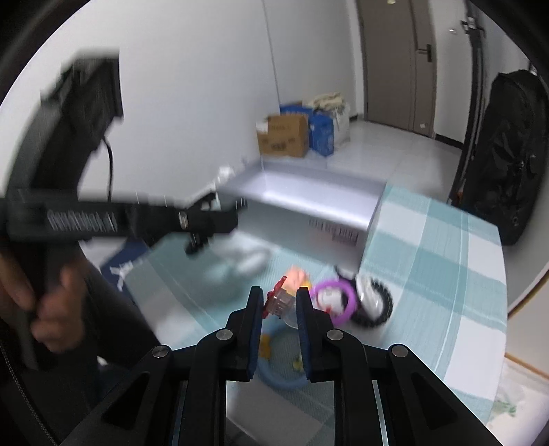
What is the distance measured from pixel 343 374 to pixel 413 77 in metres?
2.53

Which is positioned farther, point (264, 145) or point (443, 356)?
point (264, 145)

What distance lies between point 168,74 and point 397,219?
1010mm

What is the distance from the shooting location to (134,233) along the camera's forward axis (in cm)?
6.9

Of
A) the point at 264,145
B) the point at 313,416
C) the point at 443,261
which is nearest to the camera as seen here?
the point at 313,416

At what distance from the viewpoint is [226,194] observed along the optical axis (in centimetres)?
24.1

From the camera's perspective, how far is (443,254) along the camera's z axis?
195 millimetres

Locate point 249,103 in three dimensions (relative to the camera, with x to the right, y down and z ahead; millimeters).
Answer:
(-145, -688, 1087)

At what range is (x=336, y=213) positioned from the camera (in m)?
0.28

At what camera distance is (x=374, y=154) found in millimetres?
1409

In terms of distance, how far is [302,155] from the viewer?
3.683ft

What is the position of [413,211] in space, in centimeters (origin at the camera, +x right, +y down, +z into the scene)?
(20.2, -2.0, 26.3)

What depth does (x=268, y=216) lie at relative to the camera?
0.22 meters

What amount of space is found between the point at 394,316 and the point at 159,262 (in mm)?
276

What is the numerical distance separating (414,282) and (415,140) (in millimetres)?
2122

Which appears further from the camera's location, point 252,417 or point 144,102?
point 144,102

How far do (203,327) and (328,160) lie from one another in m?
1.39

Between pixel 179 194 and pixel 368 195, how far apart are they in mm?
965

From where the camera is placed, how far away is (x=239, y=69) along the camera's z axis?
3.056 ft

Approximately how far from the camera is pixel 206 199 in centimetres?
107.0

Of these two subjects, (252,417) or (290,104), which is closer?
(252,417)

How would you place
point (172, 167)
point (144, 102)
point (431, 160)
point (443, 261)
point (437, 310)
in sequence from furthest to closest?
1. point (431, 160)
2. point (172, 167)
3. point (144, 102)
4. point (443, 261)
5. point (437, 310)

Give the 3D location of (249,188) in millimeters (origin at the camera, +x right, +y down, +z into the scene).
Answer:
(-36, -50, 300)
